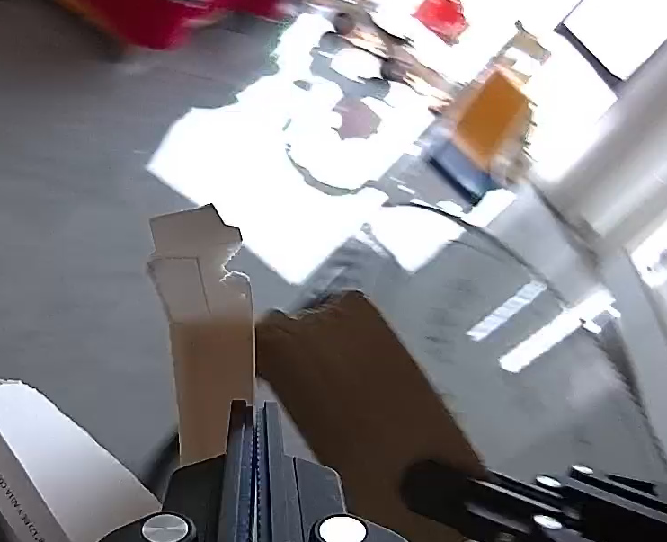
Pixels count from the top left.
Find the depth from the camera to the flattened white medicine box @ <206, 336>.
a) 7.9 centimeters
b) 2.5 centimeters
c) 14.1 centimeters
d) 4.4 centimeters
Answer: c
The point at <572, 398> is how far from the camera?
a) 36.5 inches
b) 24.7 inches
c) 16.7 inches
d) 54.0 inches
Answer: b
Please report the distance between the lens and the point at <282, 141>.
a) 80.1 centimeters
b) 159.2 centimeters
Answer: b
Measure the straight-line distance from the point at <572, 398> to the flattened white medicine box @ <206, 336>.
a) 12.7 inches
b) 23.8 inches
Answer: b
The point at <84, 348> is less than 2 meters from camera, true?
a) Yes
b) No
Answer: a
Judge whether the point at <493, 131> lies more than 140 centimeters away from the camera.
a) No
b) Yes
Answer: b
